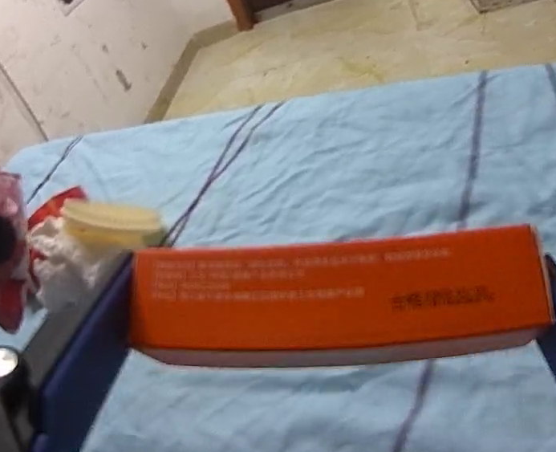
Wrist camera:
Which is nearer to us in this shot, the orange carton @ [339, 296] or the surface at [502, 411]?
The orange carton @ [339, 296].
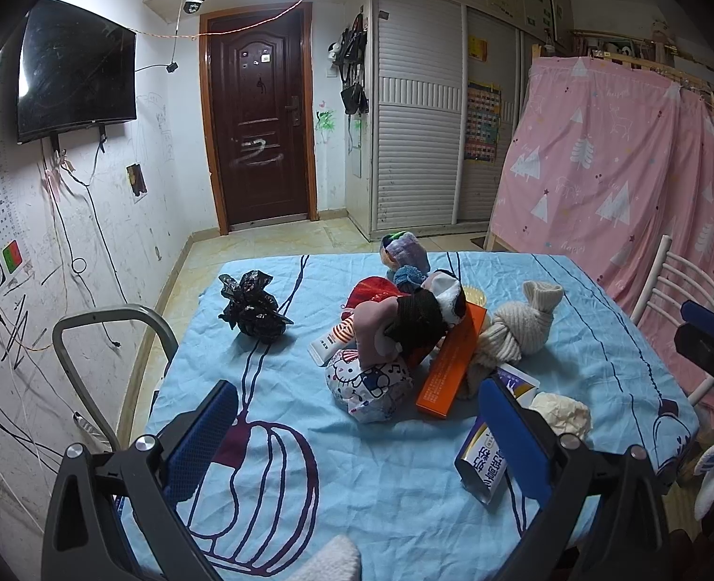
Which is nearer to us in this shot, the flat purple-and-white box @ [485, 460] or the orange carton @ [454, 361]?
The flat purple-and-white box.
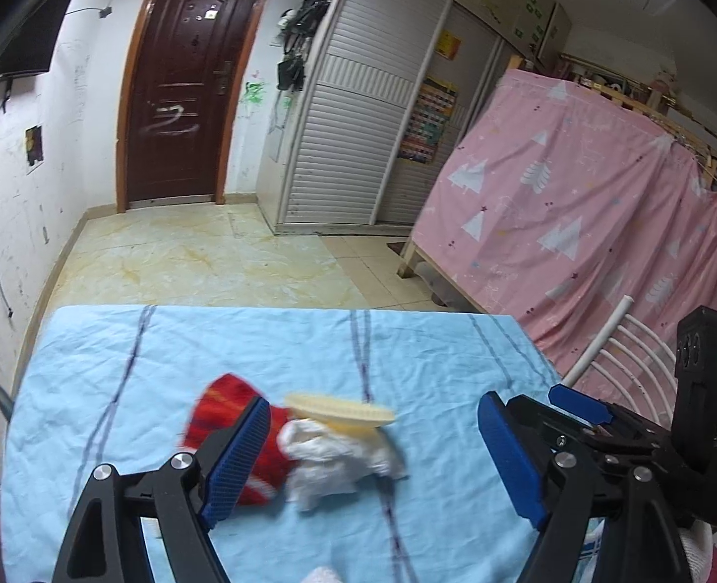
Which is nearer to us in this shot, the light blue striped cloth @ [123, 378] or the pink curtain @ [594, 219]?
The light blue striped cloth.
